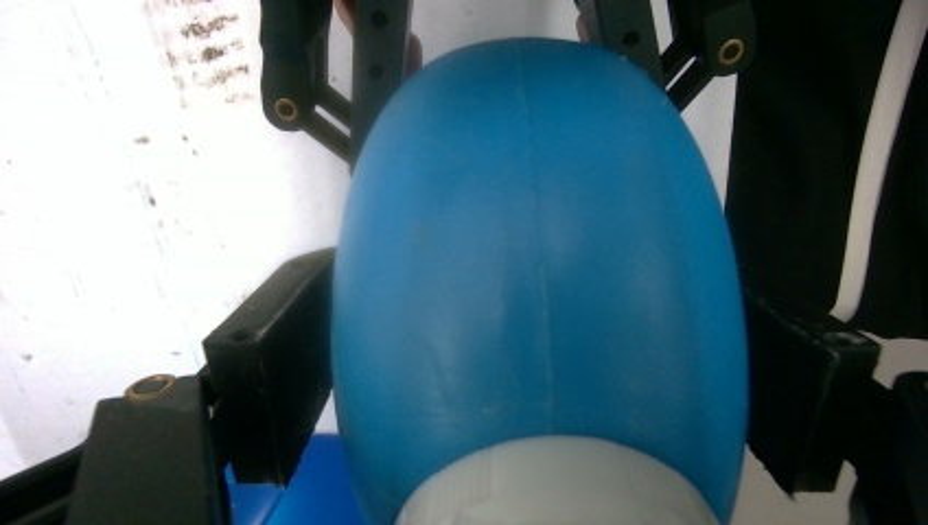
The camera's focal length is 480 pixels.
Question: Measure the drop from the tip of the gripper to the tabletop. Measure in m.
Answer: About 0.131 m.

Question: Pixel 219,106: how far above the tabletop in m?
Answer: About 0.000 m.

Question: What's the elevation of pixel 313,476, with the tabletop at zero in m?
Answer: About 0.037 m.

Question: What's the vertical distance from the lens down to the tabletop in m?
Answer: About 0.235 m.

